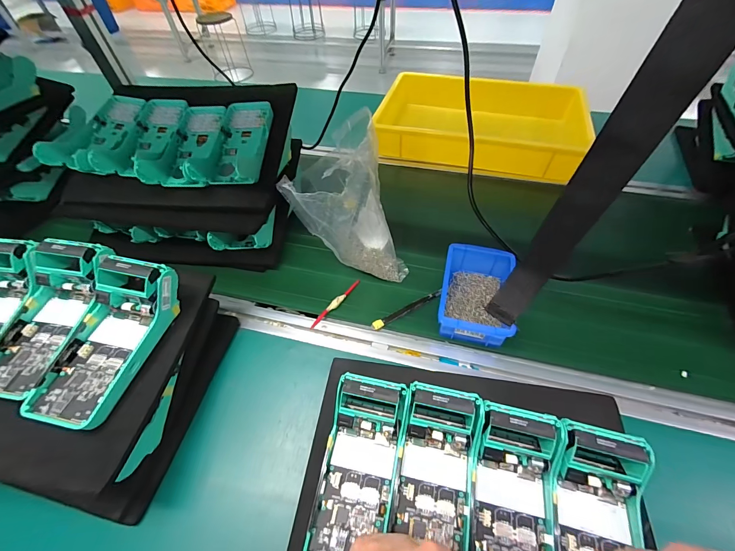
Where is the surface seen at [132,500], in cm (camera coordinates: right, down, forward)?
(-24.7, 23.6, 34.0)

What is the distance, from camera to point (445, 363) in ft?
1.462

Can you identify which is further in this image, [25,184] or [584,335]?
[25,184]

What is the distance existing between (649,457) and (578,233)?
0.819 ft

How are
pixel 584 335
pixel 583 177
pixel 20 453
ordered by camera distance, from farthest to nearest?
1. pixel 584 335
2. pixel 20 453
3. pixel 583 177

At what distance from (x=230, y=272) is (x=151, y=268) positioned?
0.546 feet

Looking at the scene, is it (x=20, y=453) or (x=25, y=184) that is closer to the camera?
(x=20, y=453)

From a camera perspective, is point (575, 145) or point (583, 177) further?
point (575, 145)

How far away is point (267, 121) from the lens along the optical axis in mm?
512

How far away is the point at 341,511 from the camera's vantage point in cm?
32.4

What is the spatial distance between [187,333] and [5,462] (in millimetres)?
179

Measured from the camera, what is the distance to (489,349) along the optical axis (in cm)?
44.8

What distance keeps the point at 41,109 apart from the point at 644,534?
108.9cm

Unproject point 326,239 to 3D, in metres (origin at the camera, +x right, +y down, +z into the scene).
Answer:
(-0.065, -0.056, 0.505)

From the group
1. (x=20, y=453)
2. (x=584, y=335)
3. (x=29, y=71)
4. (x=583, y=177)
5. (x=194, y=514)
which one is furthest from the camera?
(x=29, y=71)

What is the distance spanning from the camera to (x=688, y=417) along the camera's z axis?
1.297 ft

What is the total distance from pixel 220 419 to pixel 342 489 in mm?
177

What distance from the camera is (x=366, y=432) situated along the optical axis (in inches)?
14.47

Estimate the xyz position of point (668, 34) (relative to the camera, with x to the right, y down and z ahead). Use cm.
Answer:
(11.8, -9.5, 12.7)

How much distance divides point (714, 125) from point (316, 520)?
97.4 centimetres

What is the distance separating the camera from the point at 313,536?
31.2 cm

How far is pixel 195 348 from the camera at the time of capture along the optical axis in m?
0.407

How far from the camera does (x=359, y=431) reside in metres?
0.368
